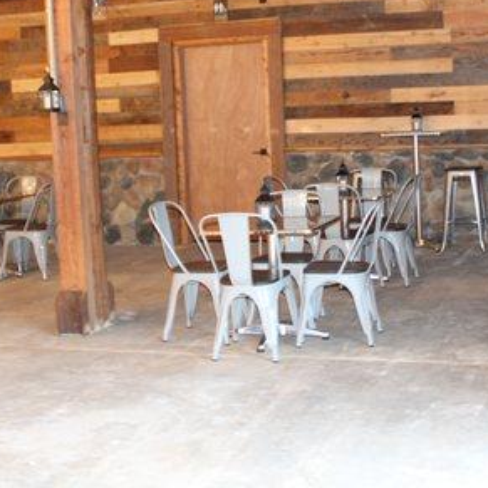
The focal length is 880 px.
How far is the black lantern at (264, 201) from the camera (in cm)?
505.9
